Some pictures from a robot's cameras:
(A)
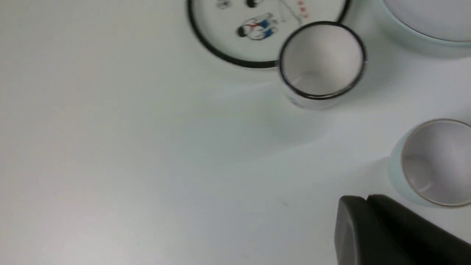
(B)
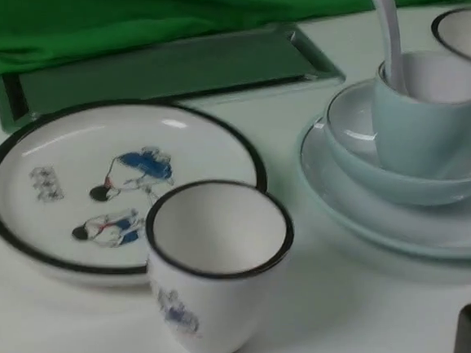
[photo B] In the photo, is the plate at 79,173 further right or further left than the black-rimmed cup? left
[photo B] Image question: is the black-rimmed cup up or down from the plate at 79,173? down
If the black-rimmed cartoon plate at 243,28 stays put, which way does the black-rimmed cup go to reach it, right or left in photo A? left
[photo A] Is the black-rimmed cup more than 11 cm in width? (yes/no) No.
